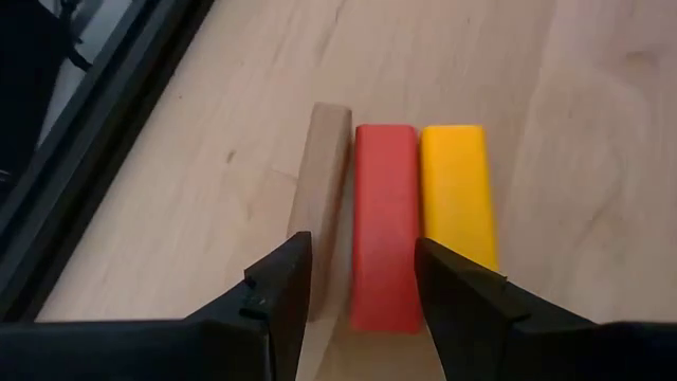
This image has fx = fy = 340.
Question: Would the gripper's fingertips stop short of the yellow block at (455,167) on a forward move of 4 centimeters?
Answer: no

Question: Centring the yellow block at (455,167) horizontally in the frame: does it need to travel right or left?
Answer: left

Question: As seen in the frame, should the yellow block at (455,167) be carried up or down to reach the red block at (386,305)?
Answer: down

